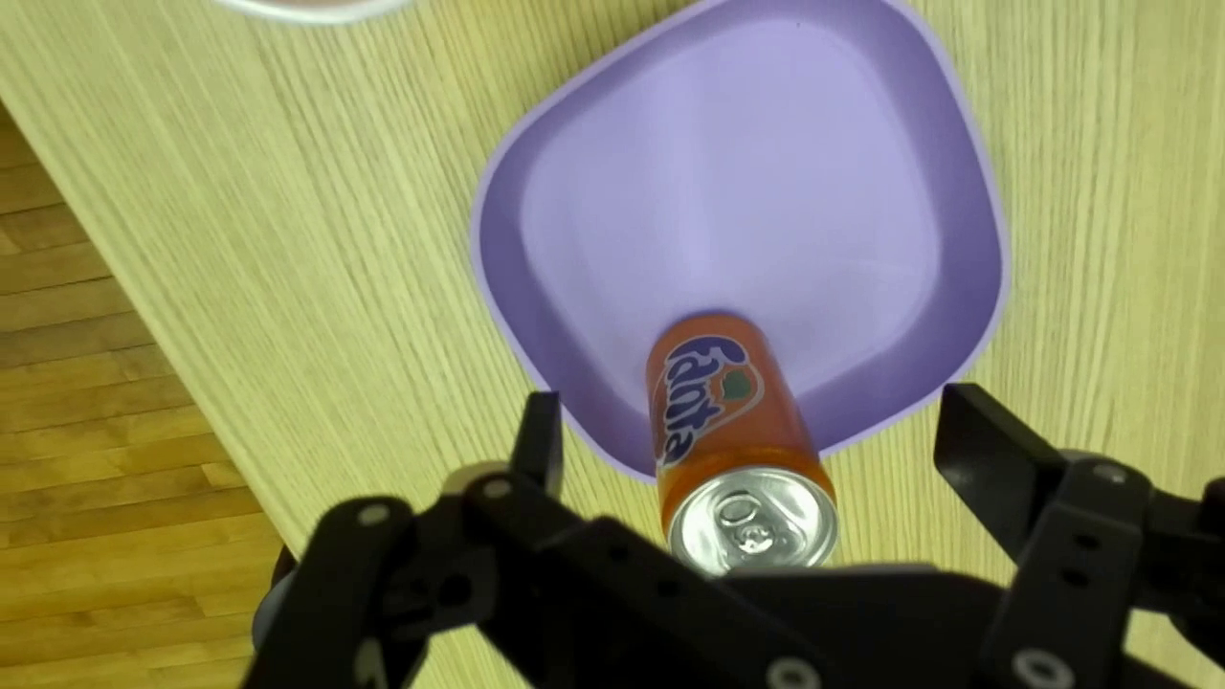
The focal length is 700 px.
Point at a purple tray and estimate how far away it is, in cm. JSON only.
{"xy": [738, 182], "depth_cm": 27.4}
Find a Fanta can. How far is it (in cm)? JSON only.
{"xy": [732, 411], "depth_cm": 24.0}
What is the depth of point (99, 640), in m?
1.40
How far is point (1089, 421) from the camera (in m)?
0.33
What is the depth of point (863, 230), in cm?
28.1
